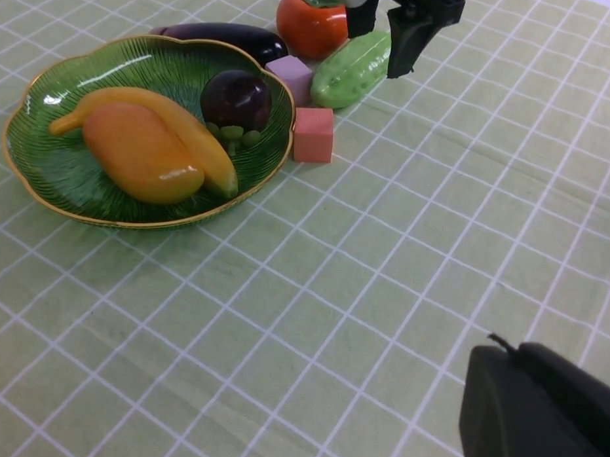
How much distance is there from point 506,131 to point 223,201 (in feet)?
0.929

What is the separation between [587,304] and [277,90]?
30.9 cm

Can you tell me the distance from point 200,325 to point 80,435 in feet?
0.352

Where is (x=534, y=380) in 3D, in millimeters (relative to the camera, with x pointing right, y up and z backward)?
(38, -26, -102)

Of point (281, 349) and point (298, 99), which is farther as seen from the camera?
point (298, 99)

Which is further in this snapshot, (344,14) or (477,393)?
(344,14)

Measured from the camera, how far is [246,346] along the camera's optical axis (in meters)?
0.420

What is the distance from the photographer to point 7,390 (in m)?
0.384

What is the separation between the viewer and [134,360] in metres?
0.406

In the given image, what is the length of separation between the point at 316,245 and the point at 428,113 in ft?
0.656

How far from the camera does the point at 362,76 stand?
0.573 metres

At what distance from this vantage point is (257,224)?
0.487 metres

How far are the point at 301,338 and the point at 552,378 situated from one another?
0.334 m

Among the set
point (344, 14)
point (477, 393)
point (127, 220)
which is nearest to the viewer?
point (477, 393)

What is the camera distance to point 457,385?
41.2cm

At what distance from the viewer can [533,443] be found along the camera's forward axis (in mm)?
85

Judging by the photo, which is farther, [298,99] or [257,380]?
[298,99]

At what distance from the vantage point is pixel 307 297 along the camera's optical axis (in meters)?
0.449

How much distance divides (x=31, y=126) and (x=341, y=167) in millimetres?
269

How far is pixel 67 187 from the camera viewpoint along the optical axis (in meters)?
0.476

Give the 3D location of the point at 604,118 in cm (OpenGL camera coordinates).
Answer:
(29.3, 10.8, -60.0)

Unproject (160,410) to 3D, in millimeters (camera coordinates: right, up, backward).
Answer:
(-96, -121, -387)

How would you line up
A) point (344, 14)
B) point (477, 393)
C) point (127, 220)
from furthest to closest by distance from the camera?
point (344, 14)
point (127, 220)
point (477, 393)
